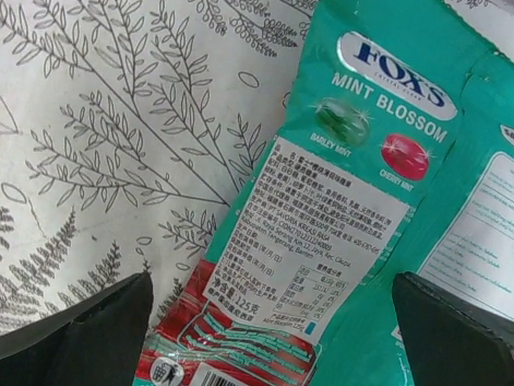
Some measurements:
Q: Please say if the teal mint packet at <336, 178> is on the left or right of the tool.
A: Right.
Q: gripper pushed 0.7 cm where it points... still short of the teal mint packet at <336, 178>?
A: Yes.
